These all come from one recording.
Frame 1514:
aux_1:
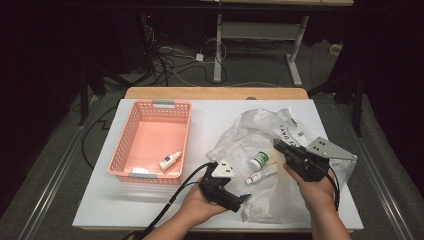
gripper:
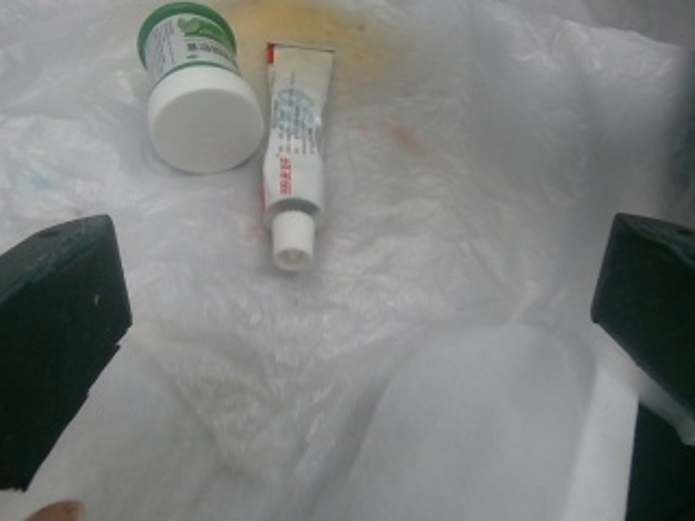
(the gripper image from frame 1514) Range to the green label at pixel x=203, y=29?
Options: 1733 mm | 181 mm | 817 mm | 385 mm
181 mm
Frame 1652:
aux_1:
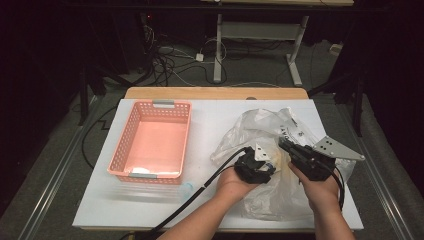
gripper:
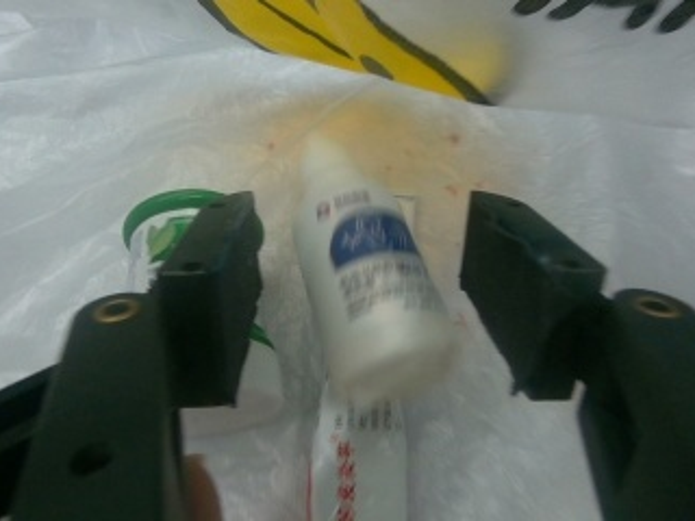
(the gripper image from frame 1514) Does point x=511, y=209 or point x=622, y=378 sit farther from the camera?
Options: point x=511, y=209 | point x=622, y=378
point x=511, y=209
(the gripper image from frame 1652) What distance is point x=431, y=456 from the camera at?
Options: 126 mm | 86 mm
126 mm
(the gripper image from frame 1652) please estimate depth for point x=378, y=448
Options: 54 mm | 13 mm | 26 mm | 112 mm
112 mm
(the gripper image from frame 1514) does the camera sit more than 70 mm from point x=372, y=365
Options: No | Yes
Yes
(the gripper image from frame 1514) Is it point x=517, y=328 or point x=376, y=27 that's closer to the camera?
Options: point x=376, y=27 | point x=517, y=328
point x=517, y=328
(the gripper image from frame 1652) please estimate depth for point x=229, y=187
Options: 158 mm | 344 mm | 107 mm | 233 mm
158 mm
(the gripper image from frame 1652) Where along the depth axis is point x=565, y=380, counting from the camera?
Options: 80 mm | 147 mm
80 mm
